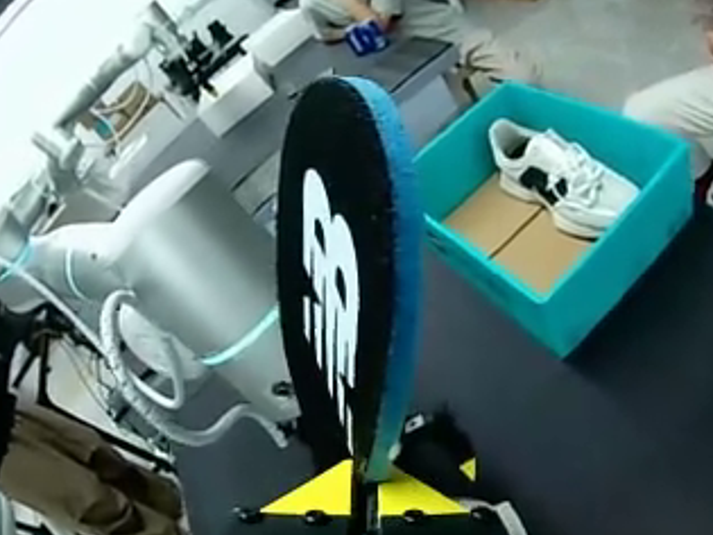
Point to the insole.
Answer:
(345,277)

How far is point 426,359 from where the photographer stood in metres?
0.693

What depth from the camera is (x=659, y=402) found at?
0.460m

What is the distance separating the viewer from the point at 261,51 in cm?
218.2

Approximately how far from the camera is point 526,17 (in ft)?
9.145

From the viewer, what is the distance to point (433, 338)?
0.707 meters

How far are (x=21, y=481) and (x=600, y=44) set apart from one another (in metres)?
3.314

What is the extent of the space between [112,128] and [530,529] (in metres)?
4.396

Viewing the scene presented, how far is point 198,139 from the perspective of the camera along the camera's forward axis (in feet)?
6.886

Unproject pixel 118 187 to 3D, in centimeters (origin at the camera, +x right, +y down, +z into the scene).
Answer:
(-208.0, -71.9, 376.6)

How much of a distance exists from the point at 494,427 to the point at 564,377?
0.111 m

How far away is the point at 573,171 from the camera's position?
0.621 m

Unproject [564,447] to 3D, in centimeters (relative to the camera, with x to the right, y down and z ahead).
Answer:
(24.7, 21.2, 49.8)

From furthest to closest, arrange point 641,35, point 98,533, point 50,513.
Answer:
1. point 641,35
2. point 98,533
3. point 50,513

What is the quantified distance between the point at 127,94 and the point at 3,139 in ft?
4.394

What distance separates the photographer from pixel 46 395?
1587 mm

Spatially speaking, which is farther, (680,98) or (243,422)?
(680,98)

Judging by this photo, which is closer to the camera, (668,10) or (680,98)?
(680,98)
